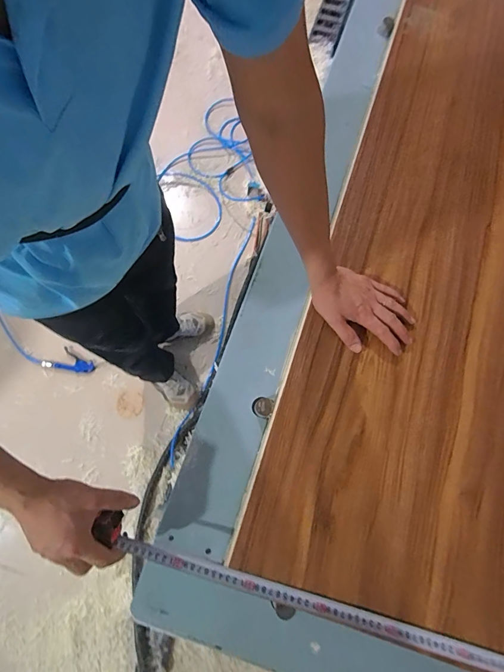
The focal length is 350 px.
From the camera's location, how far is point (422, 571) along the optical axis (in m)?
0.491

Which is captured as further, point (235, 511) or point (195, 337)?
point (195, 337)

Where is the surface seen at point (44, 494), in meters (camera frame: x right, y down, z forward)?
(-0.237, 0.181, 0.403)

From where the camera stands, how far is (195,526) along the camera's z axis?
21.21 inches

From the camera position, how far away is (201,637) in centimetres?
50.0

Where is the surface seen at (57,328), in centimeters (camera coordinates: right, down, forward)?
(-41.8, -1.6, 75.8)

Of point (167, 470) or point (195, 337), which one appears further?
point (195, 337)

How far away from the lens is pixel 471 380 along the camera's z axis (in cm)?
57.7

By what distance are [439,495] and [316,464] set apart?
18.6cm

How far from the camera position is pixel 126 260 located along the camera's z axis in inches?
21.28

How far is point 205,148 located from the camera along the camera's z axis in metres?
1.619

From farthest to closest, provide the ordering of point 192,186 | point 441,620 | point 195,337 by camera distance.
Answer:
point 192,186
point 195,337
point 441,620

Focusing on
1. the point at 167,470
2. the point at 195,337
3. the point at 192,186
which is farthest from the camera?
the point at 192,186

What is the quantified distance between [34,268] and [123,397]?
0.906m

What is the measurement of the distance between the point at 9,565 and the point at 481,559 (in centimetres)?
134.5

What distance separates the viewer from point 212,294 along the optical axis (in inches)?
55.89

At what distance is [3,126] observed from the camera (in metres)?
0.216

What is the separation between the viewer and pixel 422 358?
1.902 feet

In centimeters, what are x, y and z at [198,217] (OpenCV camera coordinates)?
(-23.0, -51.1, 152.5)

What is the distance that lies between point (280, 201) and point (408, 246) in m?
0.297

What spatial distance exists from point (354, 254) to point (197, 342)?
88.4 centimetres

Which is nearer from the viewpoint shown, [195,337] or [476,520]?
[476,520]

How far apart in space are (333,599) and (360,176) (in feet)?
2.250
